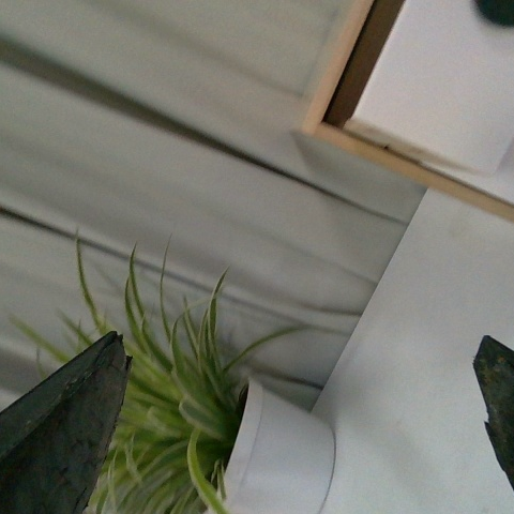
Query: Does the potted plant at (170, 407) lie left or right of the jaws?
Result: Left for the potted plant at (170, 407).
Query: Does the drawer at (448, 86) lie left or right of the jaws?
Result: Right for the drawer at (448, 86).
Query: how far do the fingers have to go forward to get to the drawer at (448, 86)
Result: I'd say 140 millimetres.
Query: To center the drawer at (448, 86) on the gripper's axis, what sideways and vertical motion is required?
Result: It's 82 millimetres to the right and 38 millimetres up in the gripper's frame.
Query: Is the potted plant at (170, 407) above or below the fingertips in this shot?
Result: The potted plant at (170, 407) appears below the fingertips in the shot.
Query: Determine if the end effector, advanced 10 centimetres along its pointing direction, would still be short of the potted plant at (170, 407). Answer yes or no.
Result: yes
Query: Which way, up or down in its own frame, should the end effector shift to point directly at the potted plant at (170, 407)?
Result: You'd move down.
